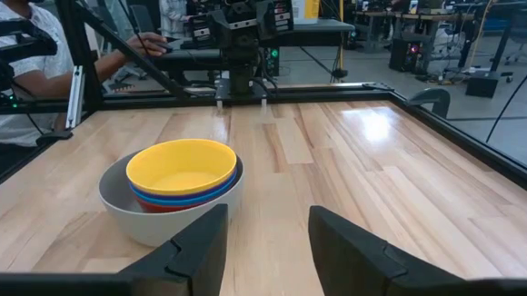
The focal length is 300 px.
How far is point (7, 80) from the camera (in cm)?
71.6
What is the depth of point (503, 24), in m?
3.60
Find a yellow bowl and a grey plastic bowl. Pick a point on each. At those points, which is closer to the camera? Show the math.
Yellow bowl: at (181, 167), depth ≈ 36.3 cm
Grey plastic bowl: at (151, 227), depth ≈ 27.2 cm
Comparison: 27.2 < 36.3
Closer to the camera: grey plastic bowl
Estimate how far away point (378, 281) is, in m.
0.06
